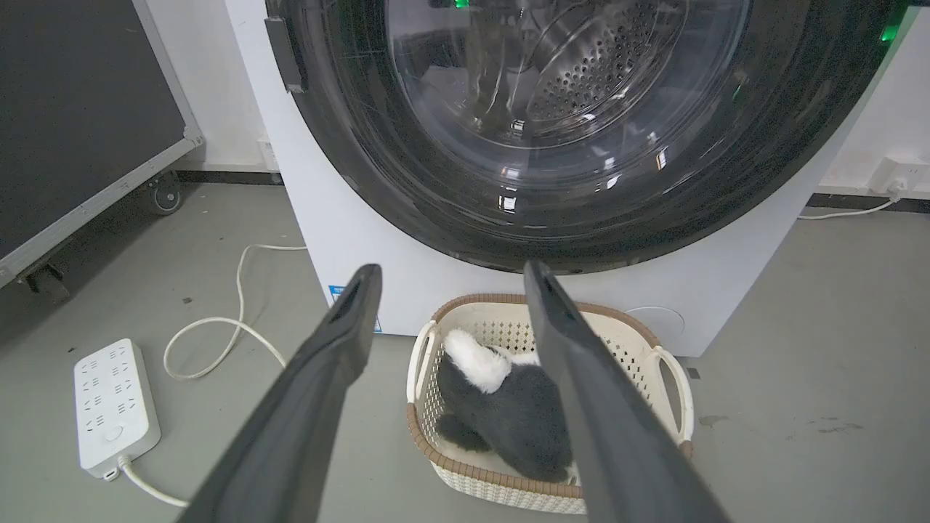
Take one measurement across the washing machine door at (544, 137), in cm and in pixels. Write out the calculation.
Real size ≈ 46.7 cm
Edge pixels: (314, 137), (830, 137)
Size in pixels = 830 - 314 = 516 px
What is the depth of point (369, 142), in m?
0.362
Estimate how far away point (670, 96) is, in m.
0.352
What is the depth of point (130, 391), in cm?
55.6
